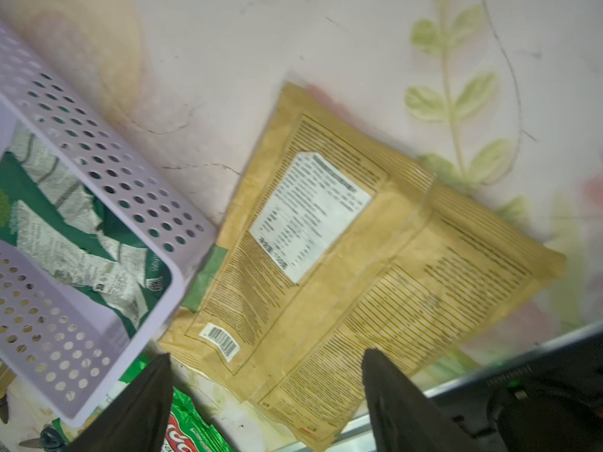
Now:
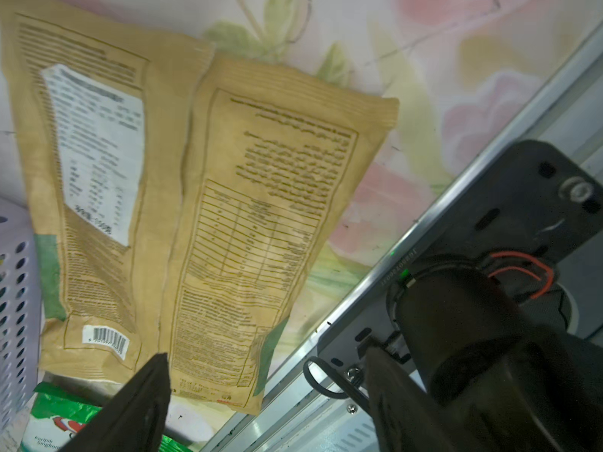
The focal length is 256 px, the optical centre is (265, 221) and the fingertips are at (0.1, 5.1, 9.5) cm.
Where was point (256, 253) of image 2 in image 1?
[412, 330]
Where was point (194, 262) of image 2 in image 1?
[353, 317]
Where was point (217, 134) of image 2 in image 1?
[422, 239]
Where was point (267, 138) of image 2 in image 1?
[463, 256]
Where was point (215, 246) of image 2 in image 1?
[377, 312]
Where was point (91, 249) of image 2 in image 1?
[252, 270]
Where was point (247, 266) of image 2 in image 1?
[400, 336]
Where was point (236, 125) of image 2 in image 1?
[442, 239]
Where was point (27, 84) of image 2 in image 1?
[279, 153]
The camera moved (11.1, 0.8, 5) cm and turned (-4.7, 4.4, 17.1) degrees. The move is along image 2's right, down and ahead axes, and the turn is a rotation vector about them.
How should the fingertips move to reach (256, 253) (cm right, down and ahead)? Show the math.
Match in image 1: (412, 330)
Lens distortion: small
Corrected for the turn = (412, 330) rotated by (4.7, -4.4, -17.1) degrees = (405, 261)
Disparity in x = 405 - 256 = 149 px
Pixels from centre = 405 - 265 = 140 px
Depth = (focal length × move right - pixels from centre × move ahead) / disparity = (256 × 11.1 - 140 × 5) / 149 = (2841.6 - 700) / 149 = 2141.6 / 149 = 14.4 cm
Right of the camera ≈ -0.5 cm
Down from the camera ≈ 1.6 cm
From the fingertips = (right, down, depth) - fingertips = (-0.5, 1.6, 14.4) - (0.1, 5.1, 9.5) = (-0.6, -3.5, 4.9) cm
Between the fingers? no
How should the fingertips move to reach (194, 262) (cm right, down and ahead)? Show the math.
Match in image 1: (353, 317)
Lens distortion: small
Corrected for the turn = (353, 317) rotated by (4.7, -4.4, -17.1) degrees = (350, 266)
Disparity in x = 350 - 194 = 156 px
Pixels from centre = 350 - 265 = 85 px
Depth = (focal length × move right - pixels from centre × move ahead) / disparity = (256 × 11.1 - 85 × 5) / 156 = (2841.6 - 425) / 156 = 2416.6 / 156 = 15.5 cm
Right of the camera ≈ -4.3 cm
Down from the camera ≈ 2.3 cm
From the fingertips = (right, down, depth) - fingertips = (-4.3, 2.3, 15.5) - (0.1, 5.1, 9.5) = (-4.4, -2.8, 6.0) cm
Between the fingers? no
